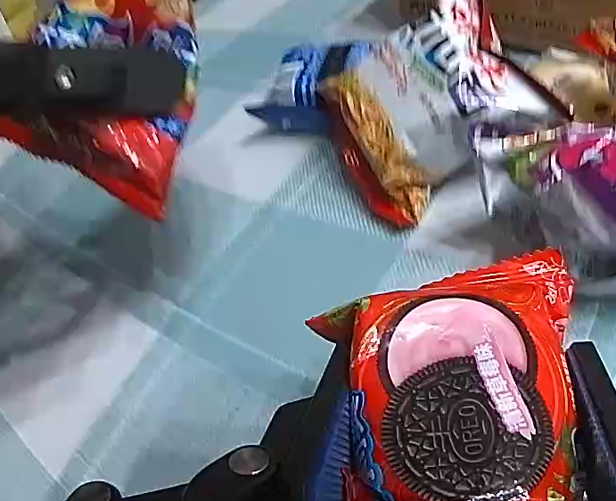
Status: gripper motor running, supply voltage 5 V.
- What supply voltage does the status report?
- 5 V
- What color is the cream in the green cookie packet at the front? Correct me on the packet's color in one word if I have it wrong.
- Red
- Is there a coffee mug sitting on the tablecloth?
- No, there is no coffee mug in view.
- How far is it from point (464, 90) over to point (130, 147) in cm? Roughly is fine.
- 11 centimeters
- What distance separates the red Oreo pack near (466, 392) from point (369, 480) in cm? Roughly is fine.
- 2 centimeters
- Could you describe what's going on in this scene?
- Several colorful snack packets lie on a table covered with a pale blue-green and white checked cloth. A red Oreo packet is near the bottom between dark gripper parts, with more packets toward the top right and another red one at the upper left.
